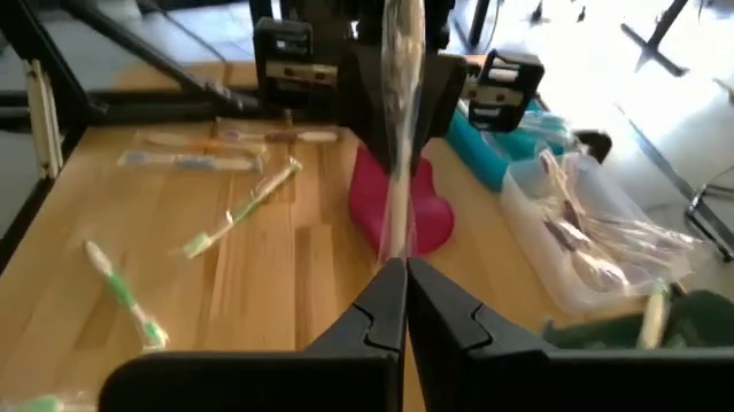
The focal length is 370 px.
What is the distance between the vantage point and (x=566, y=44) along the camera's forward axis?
261.0cm

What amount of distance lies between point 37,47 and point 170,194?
246 millimetres

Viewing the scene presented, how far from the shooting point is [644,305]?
1.141 ft

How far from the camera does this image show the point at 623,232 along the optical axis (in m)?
0.41

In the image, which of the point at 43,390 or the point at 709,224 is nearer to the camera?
the point at 43,390

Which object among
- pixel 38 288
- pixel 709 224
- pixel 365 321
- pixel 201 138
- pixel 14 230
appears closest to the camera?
pixel 365 321

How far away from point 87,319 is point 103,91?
0.39 meters

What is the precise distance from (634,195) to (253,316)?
1898mm

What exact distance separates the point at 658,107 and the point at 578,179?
2.31 metres

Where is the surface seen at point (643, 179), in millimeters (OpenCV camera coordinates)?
(1348, -128, 1769)

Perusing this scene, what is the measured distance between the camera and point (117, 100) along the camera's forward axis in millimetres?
586

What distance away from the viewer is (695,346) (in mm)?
343

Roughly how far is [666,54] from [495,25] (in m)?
1.19

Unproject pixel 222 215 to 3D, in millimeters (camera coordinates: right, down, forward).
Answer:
(-181, 12, 470)

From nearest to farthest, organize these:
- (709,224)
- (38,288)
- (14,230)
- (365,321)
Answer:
(365,321) → (38,288) → (14,230) → (709,224)

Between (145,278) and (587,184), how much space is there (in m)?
0.53

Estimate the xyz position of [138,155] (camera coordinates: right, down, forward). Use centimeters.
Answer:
(-31.9, -7.1, 52.3)

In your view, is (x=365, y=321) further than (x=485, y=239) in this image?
No

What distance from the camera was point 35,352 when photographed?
0.36 m

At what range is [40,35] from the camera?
46.7 centimetres

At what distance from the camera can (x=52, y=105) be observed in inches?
19.87

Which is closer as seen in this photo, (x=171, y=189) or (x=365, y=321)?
(x=365, y=321)

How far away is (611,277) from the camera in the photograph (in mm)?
345
